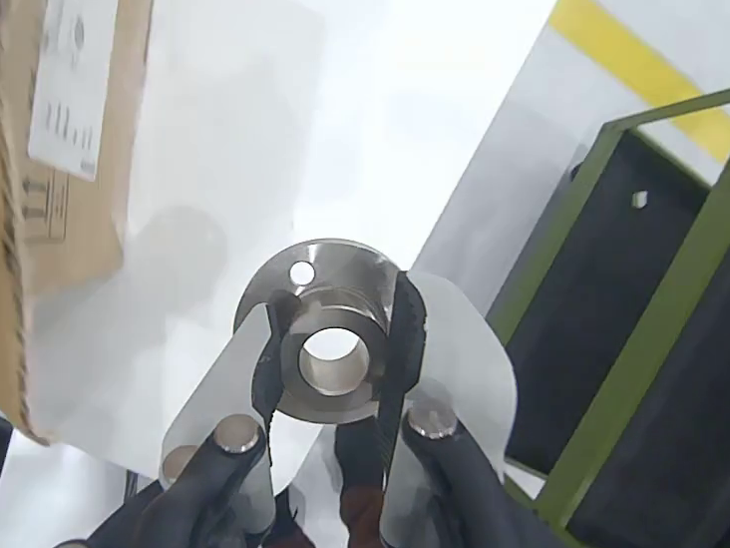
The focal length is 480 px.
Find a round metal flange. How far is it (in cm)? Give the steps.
Pixel: (332, 283)
Edges: (300, 418), (323, 240)
Size in the image = √((323 − 300)² + (418 − 240)²) = 179 px
True size ≈ 5.2 cm
Depth = focal length × true size ÷ size in the image = 480 × 5.2 ÷ 179 = 13.9 cm
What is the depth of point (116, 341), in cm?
32.6
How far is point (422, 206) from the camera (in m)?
0.338
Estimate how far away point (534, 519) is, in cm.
7.7
